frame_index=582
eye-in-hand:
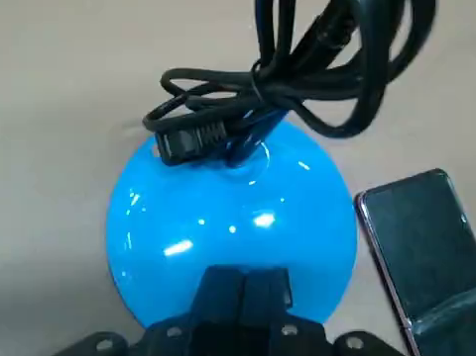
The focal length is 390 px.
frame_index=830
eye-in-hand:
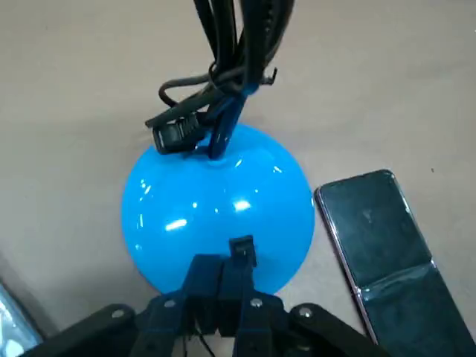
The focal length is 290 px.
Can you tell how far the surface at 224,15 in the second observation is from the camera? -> I'd estimate 10.0 cm.
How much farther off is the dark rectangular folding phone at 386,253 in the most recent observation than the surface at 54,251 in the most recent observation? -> By about 3.5 cm.
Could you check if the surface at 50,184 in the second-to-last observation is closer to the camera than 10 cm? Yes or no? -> no
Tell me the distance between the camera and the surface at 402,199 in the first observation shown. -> That's 24.1 cm.
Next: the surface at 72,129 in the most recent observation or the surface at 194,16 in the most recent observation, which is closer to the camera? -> The surface at 72,129 in the most recent observation, by the look of it.
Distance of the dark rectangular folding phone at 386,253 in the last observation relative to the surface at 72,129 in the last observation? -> Roughly 25.6 cm.
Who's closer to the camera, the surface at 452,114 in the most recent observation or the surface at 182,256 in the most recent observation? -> Pretty sure it's the surface at 182,256 in the most recent observation.
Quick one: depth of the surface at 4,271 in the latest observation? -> Its depth is about 17.7 cm.
